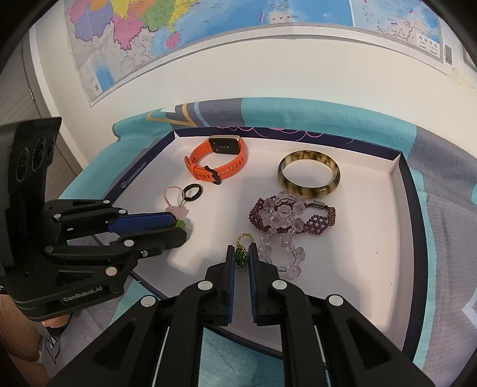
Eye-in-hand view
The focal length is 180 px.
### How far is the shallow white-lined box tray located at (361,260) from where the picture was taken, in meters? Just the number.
0.107

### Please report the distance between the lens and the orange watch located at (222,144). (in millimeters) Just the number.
206

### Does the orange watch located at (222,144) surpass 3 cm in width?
Yes

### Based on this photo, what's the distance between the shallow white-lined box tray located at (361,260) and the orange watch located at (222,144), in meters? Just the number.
0.184

